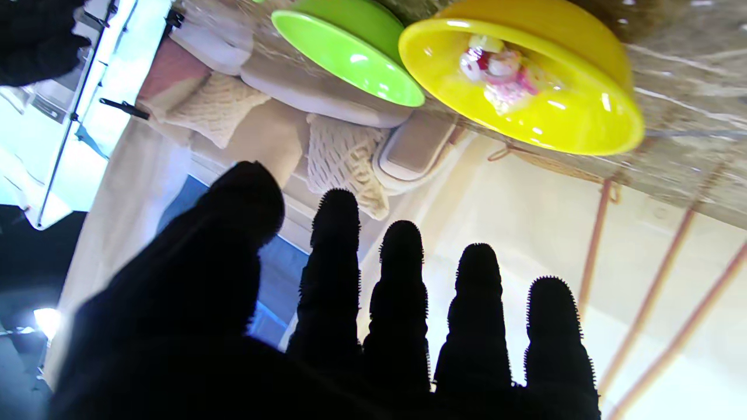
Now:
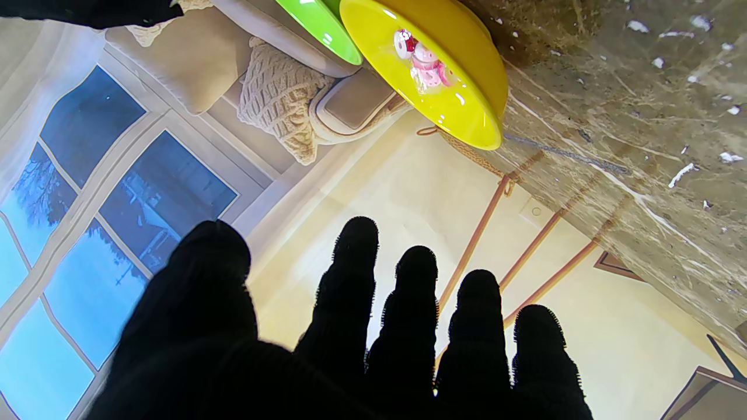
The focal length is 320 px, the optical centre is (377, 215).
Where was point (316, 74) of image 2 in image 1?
[372, 130]
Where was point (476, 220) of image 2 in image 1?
[586, 239]
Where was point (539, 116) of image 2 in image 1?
[668, 96]
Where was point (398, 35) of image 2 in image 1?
[465, 57]
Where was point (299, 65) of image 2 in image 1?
[354, 126]
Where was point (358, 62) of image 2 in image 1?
[420, 101]
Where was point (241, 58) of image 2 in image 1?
[302, 135]
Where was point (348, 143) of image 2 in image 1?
[418, 188]
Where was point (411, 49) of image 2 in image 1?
[483, 66]
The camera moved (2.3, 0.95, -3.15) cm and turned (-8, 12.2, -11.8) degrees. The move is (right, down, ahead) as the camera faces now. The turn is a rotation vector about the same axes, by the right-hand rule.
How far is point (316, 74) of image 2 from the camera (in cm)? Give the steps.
Match in image 1: (372, 130)
Lens distortion: small
Without the rotation = (372, 130) rotated by (8, -12.2, 11.8) degrees = (325, 71)
Disparity in x = 325 - 316 = 9 px, too small to triangulate
Depth by eye: about 61.8 cm
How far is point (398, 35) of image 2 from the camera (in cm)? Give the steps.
Match in image 1: (465, 57)
Lens distortion: small
Without the rotation = (465, 57) rotated by (8, -12.2, 11.8) degrees = (435, 22)
Disparity in x = 435 - 398 = 37 px
Pixels from centre = 435 - 377 = 58 px
Depth = (focal length * move right - pixels from centre * move ahead) / disparity = (320 * 2.3 - 58 * (-3.15)) / 37 = (736 - (-182.7)) / 37 = 918.7 / 37 = 24.8 cm
